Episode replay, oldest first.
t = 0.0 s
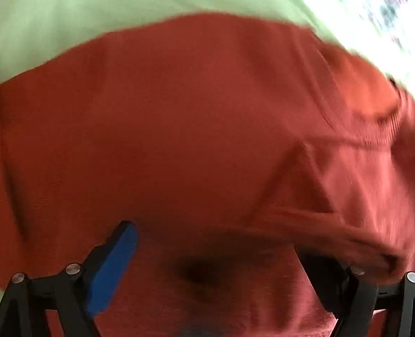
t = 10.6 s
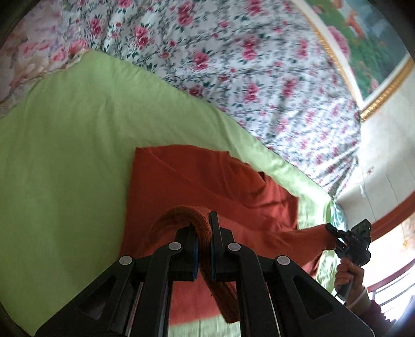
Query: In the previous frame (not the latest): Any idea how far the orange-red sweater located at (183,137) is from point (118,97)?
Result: About 1.9 inches.
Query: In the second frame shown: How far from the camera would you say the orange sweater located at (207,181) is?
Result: About 11.2 inches.
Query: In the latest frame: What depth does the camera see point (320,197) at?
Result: About 26.8 inches.
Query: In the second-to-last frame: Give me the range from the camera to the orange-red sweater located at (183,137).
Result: About 4.8 inches.
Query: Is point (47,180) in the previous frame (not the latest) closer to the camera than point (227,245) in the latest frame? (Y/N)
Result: N.
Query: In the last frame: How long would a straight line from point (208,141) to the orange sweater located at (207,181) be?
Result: About 3.1 inches.
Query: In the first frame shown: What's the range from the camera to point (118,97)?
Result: About 4.7 inches.
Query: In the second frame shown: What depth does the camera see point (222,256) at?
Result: About 2.9 inches.
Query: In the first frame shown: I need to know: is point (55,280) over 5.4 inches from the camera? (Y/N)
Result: N.
